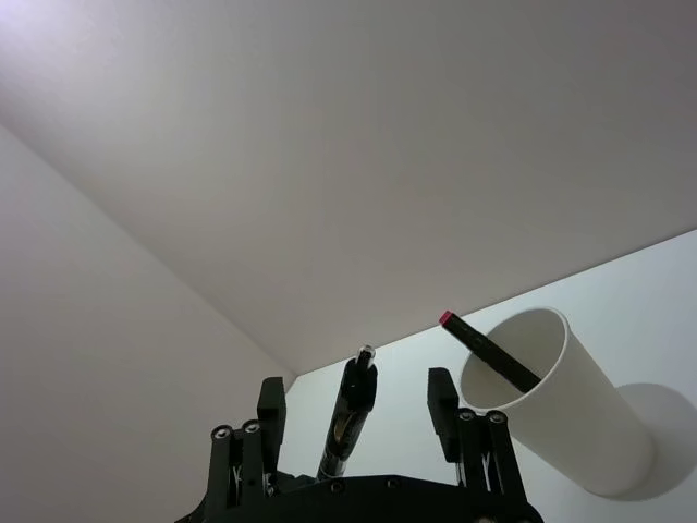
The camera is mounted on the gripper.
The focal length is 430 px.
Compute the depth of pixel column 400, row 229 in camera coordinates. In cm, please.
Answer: 60.2
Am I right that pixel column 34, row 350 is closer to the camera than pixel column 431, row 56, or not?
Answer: No.
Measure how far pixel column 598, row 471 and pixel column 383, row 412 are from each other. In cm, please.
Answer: 35.8
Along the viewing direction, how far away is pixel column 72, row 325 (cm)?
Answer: 76.0
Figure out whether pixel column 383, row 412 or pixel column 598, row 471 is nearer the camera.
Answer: pixel column 598, row 471
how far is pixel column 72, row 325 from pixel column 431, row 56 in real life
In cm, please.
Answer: 74.1
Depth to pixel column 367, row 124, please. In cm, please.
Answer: 52.0
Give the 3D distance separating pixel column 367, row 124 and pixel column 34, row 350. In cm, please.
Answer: 66.8
